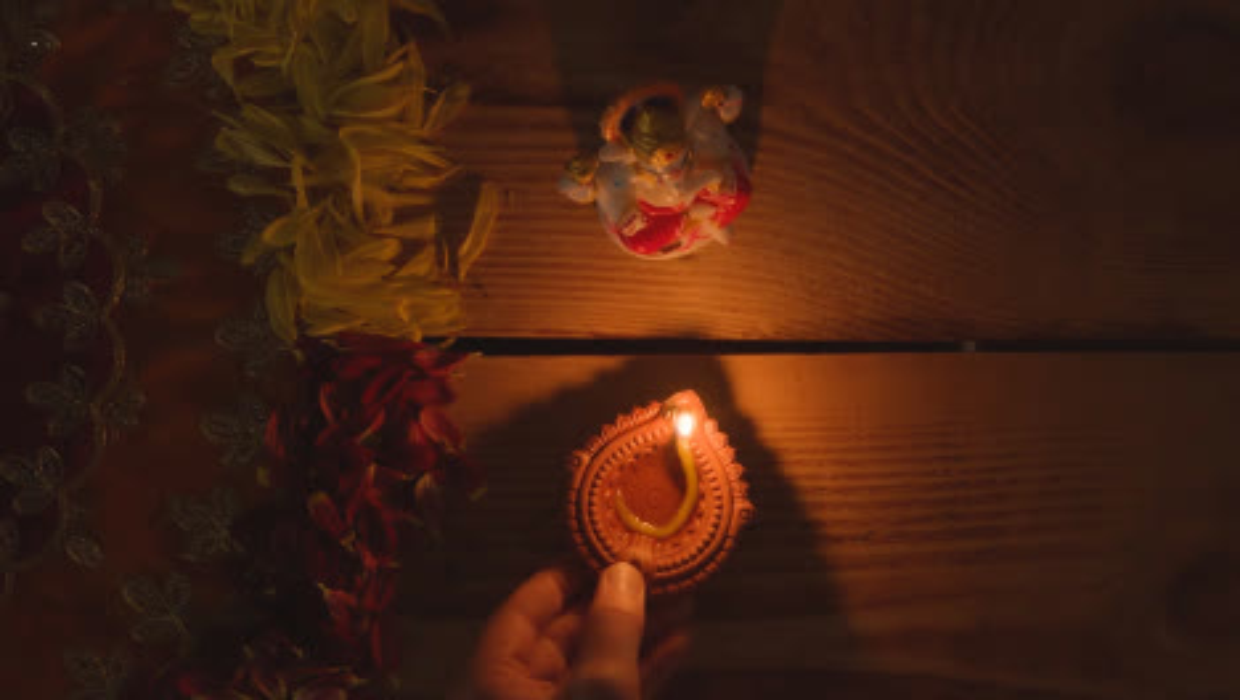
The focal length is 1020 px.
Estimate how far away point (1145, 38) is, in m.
0.456
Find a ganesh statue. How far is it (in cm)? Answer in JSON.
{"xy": [666, 171], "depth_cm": 36.6}
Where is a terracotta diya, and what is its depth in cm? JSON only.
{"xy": [658, 494], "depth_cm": 40.5}
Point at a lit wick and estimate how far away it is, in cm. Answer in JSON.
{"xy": [690, 486], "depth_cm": 39.8}
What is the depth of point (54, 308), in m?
0.379
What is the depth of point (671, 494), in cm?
40.6
